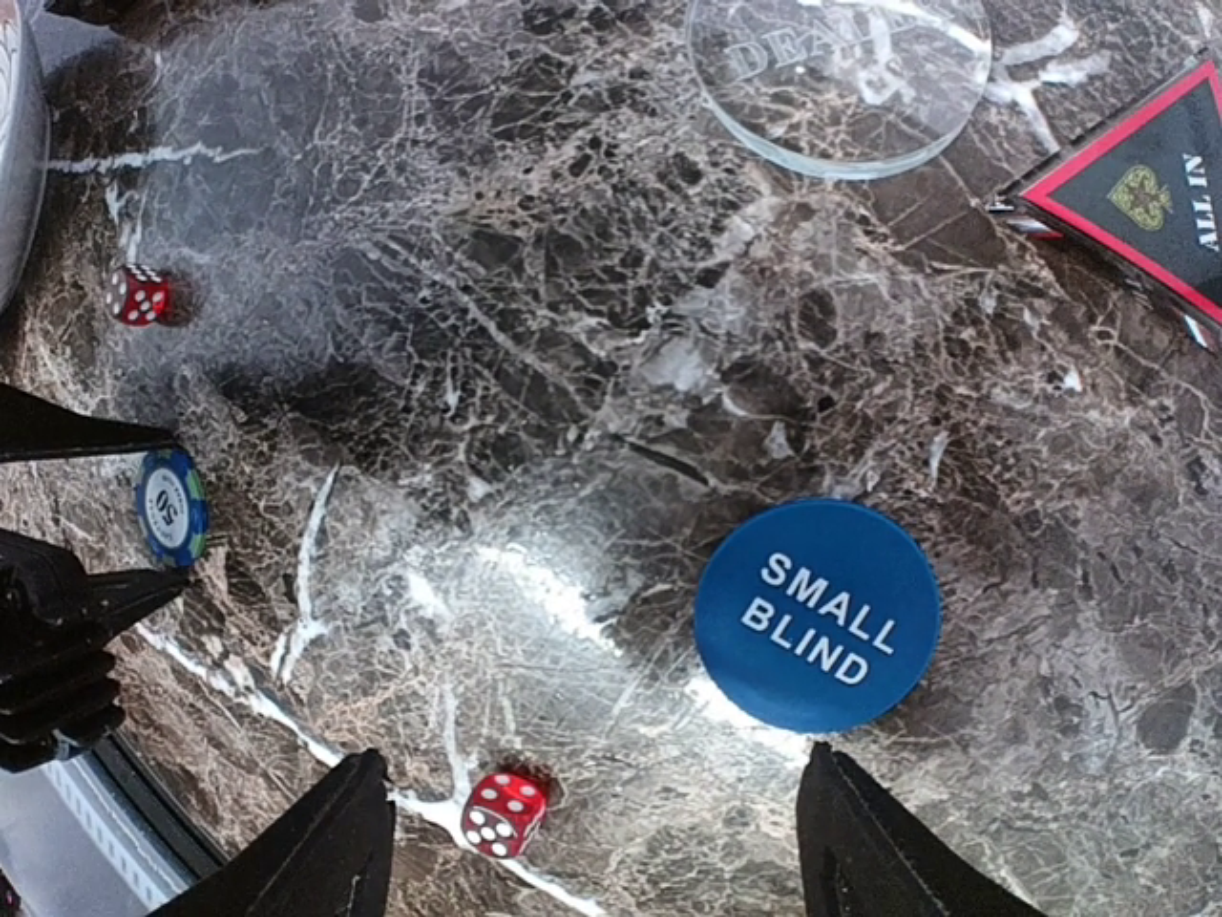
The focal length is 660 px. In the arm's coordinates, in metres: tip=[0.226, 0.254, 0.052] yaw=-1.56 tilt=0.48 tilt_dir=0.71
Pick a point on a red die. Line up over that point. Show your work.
Red die: pixel (506, 807)
Going straight down, the gripper lands at: (659, 686)
Error right in the picture ≈ -0.032 m
Error up in the picture ≈ -0.032 m
Picture right, in the arm's axes = (cos(yaw), sin(yaw)) = (cos(-1.56), sin(-1.56)) = (0.011, -1.000)
Picture up, in the arm's axes = (-sin(yaw), cos(yaw)) = (1.000, 0.011)
Move = error right · picture right + error up · picture up = -0.032 · (0.011, -1.000) + (-0.032) · (1.000, 0.011) = (-0.032, 0.032) m
Goal = tip + move = (0.226, 0.254) + (-0.032, 0.032) = (0.194, 0.286) m
Length of the move = √((-0.032)² + 0.032²) = 0.045 m
Already lined up (within 0.02 m)? 0.045 ≥ 0.02, so no
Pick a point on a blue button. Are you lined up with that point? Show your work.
Blue button: pixel (816, 600)
Going straight down, the gripper lands at: (659, 686)
Error right in the picture ≈ 0.031 m
Error up in the picture ≈ 0.023 m
Picture right, in the arm's axes = (cos(yaw), sin(yaw)) = (cos(-1.56), sin(-1.56)) = (0.011, -1.000)
Picture up, in the arm's axes = (-sin(yaw), cos(yaw)) = (1.000, 0.011)
Move = error right · picture right + error up · picture up = 0.031 · (0.011, -1.000) + 0.023 · (1.000, 0.011) = (0.023, -0.031) m
Goal = tip + move = (0.226, 0.254) + (0.023, -0.031) = (0.249, 0.223) m
Length of the move = √(0.023² + (-0.031)²) = 0.039 m
Lined up (within 0.02 m)? 0.039 ≥ 0.02, so no
